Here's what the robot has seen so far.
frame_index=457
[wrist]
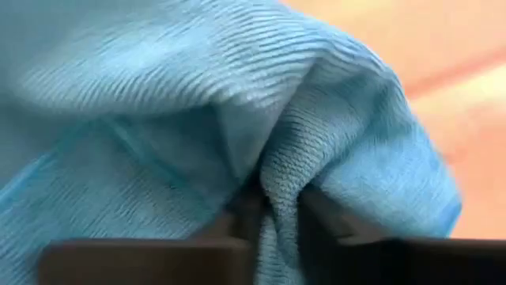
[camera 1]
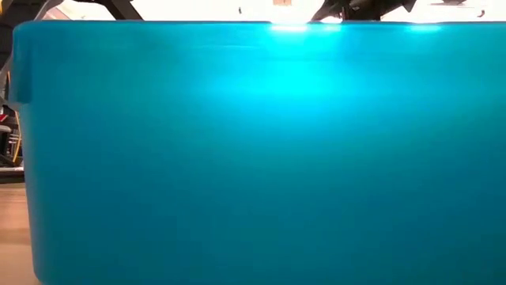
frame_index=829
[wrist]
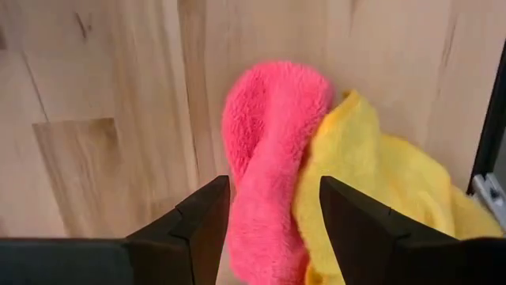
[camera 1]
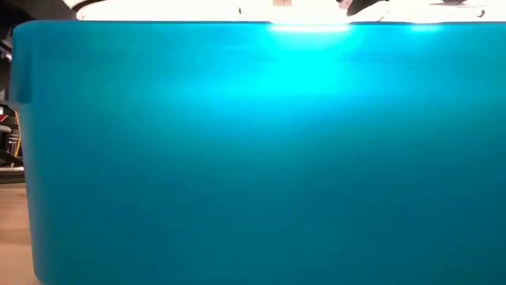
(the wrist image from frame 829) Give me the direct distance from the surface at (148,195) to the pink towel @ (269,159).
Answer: 9.0 centimetres
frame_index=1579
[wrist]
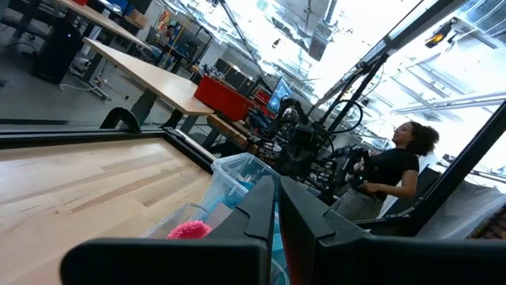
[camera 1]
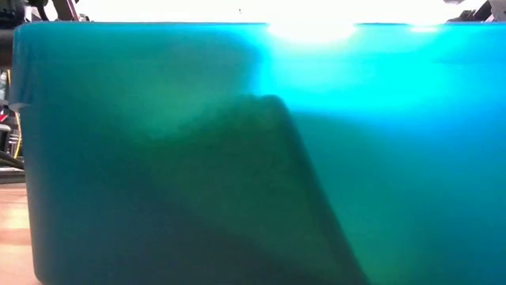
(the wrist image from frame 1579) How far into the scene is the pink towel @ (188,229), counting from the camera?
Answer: 23.2 centimetres
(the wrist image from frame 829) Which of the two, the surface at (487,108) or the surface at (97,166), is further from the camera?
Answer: the surface at (487,108)
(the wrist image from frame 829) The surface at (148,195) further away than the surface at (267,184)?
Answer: yes
